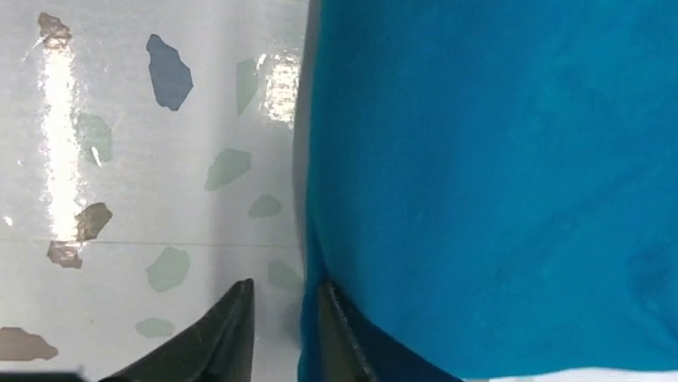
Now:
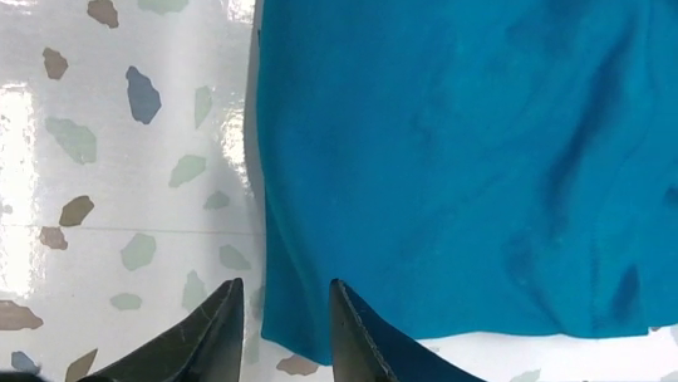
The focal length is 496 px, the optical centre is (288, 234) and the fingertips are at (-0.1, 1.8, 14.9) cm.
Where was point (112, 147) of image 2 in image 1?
[132, 141]
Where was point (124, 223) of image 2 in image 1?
[150, 235]
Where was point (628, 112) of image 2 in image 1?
out of view
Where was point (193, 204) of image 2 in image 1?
[236, 211]
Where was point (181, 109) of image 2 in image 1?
[219, 90]
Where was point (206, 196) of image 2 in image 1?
[251, 201]
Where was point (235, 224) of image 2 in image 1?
[288, 235]
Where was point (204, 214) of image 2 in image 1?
[248, 223]
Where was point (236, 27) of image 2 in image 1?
out of view
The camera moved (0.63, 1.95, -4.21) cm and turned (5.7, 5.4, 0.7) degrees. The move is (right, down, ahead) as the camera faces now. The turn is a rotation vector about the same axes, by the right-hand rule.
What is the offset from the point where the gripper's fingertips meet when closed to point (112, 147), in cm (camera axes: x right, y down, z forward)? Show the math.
Same point in image 1: (132, 141)
Lens distortion: small
Without the rotation = (132, 141) rotated by (-5.7, -5.4, -0.7) degrees = (81, 191)
Disparity in y = 191 - 147 = 44 px
Pixels from centre = 191 - 234 = -43 px
Depth = (focal length × move down - pixels from centre × move ahead) / disparity = (496 × 1.95 - (-43) × (-4.21)) / 44 = (967.2 - 181.03) / 44 = 786.17 / 44 = 17.9 cm
Right of the camera = (x - centre x) × depth / focal length = (112 - 288) × 17.9 / 496 = -6.4 cm
Down from the camera = (y - centre y) × depth / focal length = (147 - 234) × 17.9 / 496 = -3.1 cm
Offset = (right, down, depth) - fingertips = (-6.4, -3.1, 17.9) - (-0.1, 1.8, 14.9) = (-6.3, -4.9, 3.0) cm
Between the fingers? no
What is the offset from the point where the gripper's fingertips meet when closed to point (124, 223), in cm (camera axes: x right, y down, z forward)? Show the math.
Same point in image 1: (150, 235)
Lens distortion: small
Without the rotation = (150, 235) rotated by (-5.7, -5.4, -0.7) degrees = (98, 287)
Disparity in y = 287 - 223 = 64 px
Pixels from centre = 287 - 234 = 53 px
Depth = (focal length × move down - pixels from centre × move ahead) / disparity = (496 × 1.95 - 53 × (-4.21)) / 64 = (967.2 - (-223.13)) / 64 = 1190.33 / 64 = 18.6 cm
Right of the camera = (x - centre x) × depth / focal length = (124 - 288) × 18.6 / 496 = -6.2 cm
Down from the camera = (y - centre y) × depth / focal length = (223 - 234) × 18.6 / 496 = -0.4 cm
Offset = (right, down, depth) - fingertips = (-6.2, -0.4, 18.6) - (-0.1, 1.8, 14.9) = (-6.1, -2.2, 3.7) cm
Between the fingers? no
